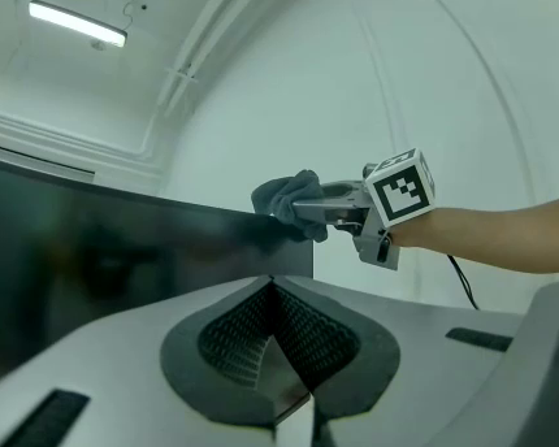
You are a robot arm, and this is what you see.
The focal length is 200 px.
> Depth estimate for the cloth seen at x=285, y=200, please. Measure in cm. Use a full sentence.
The distance from the camera to the cloth seen at x=285, y=200 is 29.3 centimeters.
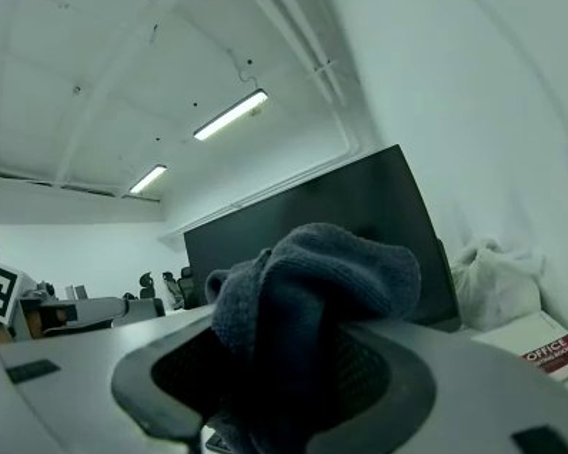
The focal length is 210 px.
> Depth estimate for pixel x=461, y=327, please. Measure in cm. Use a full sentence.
The distance from the camera to pixel x=461, y=327 is 43.4 centimeters.
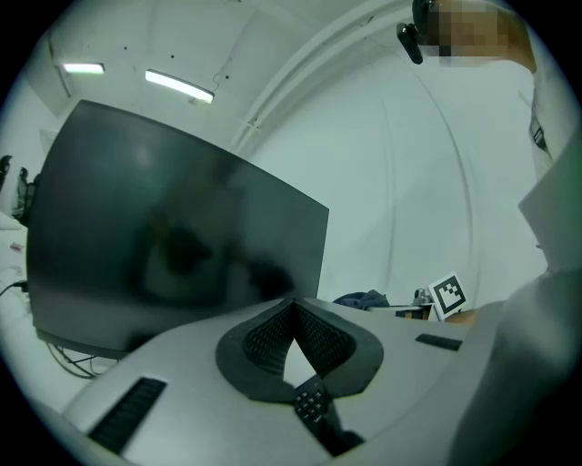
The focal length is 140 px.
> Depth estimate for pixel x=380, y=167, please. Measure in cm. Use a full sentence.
The distance from the camera to pixel x=380, y=167 is 55.5 centimeters.
